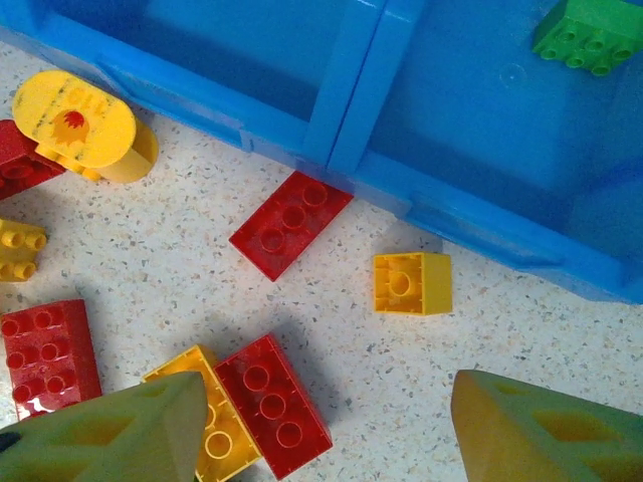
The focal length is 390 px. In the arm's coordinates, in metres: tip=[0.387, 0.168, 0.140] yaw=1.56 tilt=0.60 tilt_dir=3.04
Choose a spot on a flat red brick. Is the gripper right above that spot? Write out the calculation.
Flat red brick: pixel (291, 222)
Where the gripper would land: (313, 338)
Gap right in the image ~ -0.012 m
Gap up in the image ~ 0.061 m
Image right, in the arm's axes = (cos(yaw), sin(yaw)) = (cos(1.56), sin(1.56)) = (0.011, 1.000)
Image up, in the arm's axes = (-sin(yaw), cos(yaw)) = (-1.000, 0.011)
Move = gap right * image right + gap up * image up = -0.012 * (0.011, 1.000) + 0.061 * (-1.000, 0.011) = (-0.061, -0.011) m
Target = tip + move = (0.387, 0.168) + (-0.061, -0.011) = (0.326, 0.157) m
Distance to move = sqrt((-0.061)**2 + (-0.011)**2) = 0.062 m
Lined up (within 0.02 m)? 0.062 >= 0.02, so no
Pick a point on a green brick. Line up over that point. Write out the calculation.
Green brick: pixel (588, 35)
Where the gripper would land: (313, 338)
Gap right in the image ~ 0.150 m
Gap up in the image ~ 0.164 m
Image right, in the arm's axes = (cos(yaw), sin(yaw)) = (cos(1.56), sin(1.56)) = (0.011, 1.000)
Image up, in the arm's axes = (-sin(yaw), cos(yaw)) = (-1.000, 0.011)
Move = gap right * image right + gap up * image up = 0.150 * (0.011, 1.000) + 0.164 * (-1.000, 0.011) = (-0.162, 0.152) m
Target = tip + move = (0.387, 0.168) + (-0.162, 0.152) = (0.225, 0.320) m
Distance to move = sqrt((-0.162)**2 + 0.152**2) = 0.222 m
Lined up to begin with (within 0.02 m)? 0.222 >= 0.02, so no
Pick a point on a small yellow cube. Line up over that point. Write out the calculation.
Small yellow cube: pixel (411, 284)
Where the gripper would land: (313, 338)
Gap right in the image ~ 0.050 m
Gap up in the image ~ 0.029 m
Image right, in the arm's axes = (cos(yaw), sin(yaw)) = (cos(1.56), sin(1.56)) = (0.011, 1.000)
Image up, in the arm's axes = (-sin(yaw), cos(yaw)) = (-1.000, 0.011)
Move = gap right * image right + gap up * image up = 0.050 * (0.011, 1.000) + 0.029 * (-1.000, 0.011) = (-0.028, 0.050) m
Target = tip + move = (0.387, 0.168) + (-0.028, 0.050) = (0.359, 0.218) m
Distance to move = sqrt((-0.028)**2 + 0.050**2) = 0.057 m
Lined up to begin with (within 0.02 m)? 0.057 >= 0.02, so no
